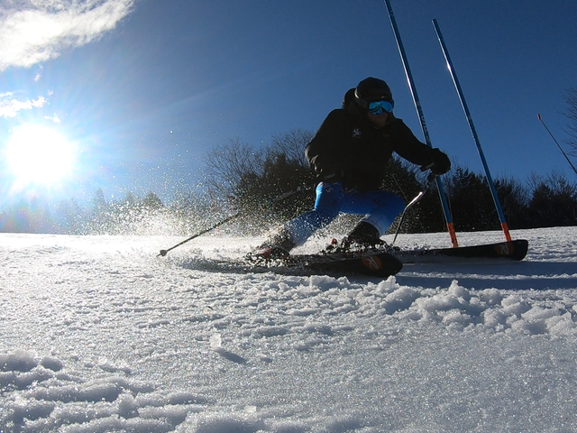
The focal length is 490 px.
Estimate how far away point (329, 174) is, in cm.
298.2
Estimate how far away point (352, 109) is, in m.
3.232
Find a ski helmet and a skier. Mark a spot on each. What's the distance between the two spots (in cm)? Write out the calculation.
Ski helmet: at (372, 92), depth ~ 313.7 cm
Skier: at (355, 169), depth ~ 323.9 cm
Gap across the image ~ 48.9 cm
Depth gap = 323.9 - 313.7 = 10.2 cm
Distance = sqrt(gap across the image**2 + depth gap**2) = sqrt(48.9**2 + 10.2**2) = 50.0 cm
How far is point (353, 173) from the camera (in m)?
3.228
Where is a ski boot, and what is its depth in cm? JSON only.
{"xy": [358, 240], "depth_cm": 288.7}
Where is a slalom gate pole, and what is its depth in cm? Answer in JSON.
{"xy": [472, 132], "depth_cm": 382.5}
